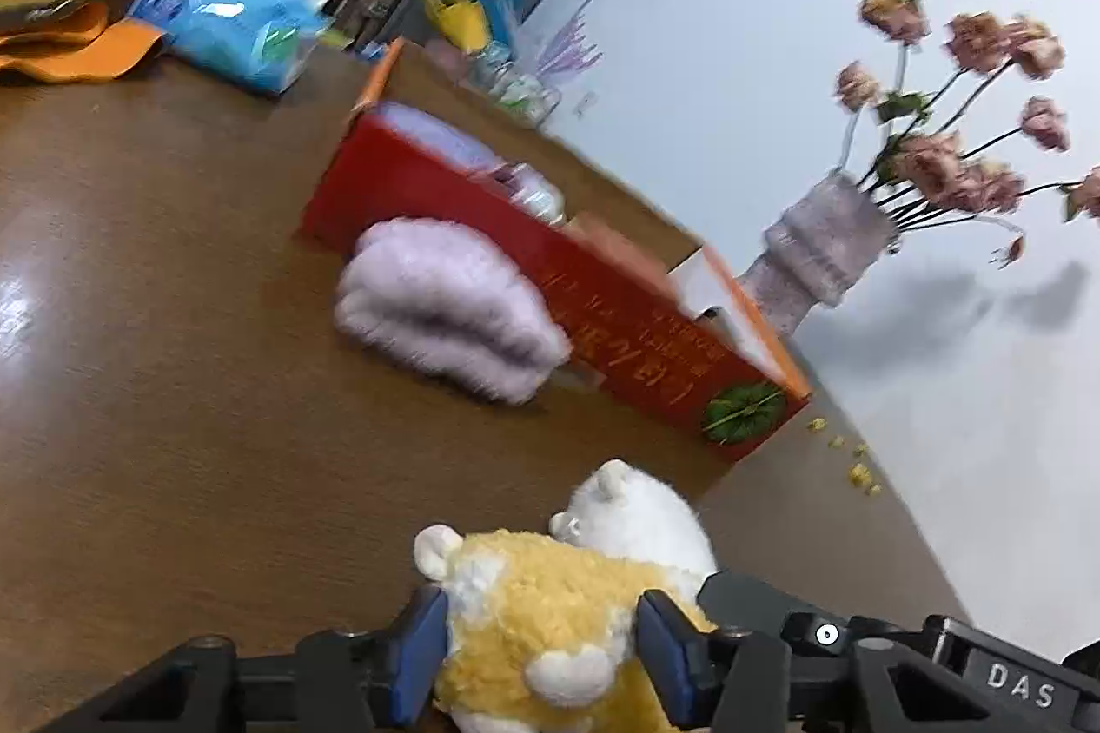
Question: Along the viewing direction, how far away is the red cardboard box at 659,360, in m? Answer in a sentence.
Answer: From the lens, the red cardboard box at 659,360 is about 0.364 meters away.

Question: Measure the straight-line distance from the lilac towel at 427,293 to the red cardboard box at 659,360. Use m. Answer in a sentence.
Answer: The vector from the lilac towel at 427,293 to the red cardboard box at 659,360 has a length of 0.160 meters.

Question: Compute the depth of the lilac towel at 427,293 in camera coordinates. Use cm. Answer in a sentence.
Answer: From the viewpoint of this photo, the lilac towel at 427,293 is 24.9 centimeters away.

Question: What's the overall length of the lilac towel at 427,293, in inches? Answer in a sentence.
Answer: End to end, the lilac towel at 427,293 spans about 3.9 inches.

